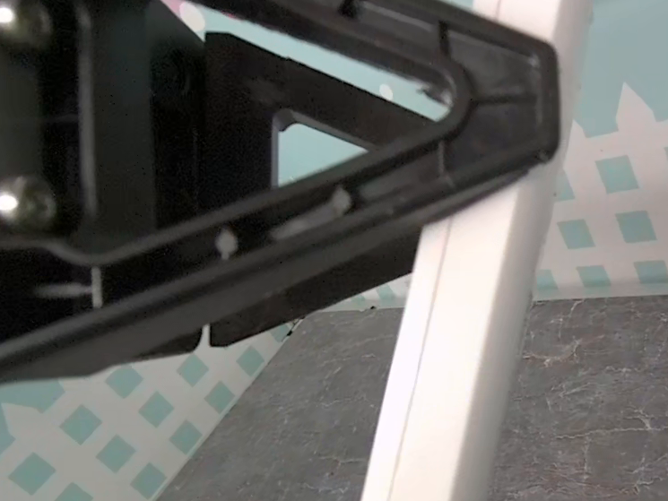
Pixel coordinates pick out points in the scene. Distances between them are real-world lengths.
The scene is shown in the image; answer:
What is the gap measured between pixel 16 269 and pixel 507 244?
0.203 feet

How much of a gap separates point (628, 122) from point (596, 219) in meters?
0.096

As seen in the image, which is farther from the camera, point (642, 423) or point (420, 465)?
point (642, 423)

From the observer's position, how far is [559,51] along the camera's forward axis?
92 millimetres

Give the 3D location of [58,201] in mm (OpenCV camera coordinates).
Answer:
(-32, -5, 89)

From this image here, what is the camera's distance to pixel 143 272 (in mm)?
86

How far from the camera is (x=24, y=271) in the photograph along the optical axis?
3.40 inches

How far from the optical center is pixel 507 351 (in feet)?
0.294

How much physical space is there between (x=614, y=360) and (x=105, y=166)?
0.420m

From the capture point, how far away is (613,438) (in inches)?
14.62

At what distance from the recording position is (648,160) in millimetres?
429

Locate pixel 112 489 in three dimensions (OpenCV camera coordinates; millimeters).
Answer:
(-237, 258, 767)

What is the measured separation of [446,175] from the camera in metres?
0.085

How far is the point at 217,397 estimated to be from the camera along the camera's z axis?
33.36 inches

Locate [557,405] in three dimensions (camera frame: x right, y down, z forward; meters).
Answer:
(0.168, 0.111, 0.428)

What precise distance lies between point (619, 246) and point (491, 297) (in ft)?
1.524

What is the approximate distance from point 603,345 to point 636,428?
8.8 cm

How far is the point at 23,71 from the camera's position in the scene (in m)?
0.090
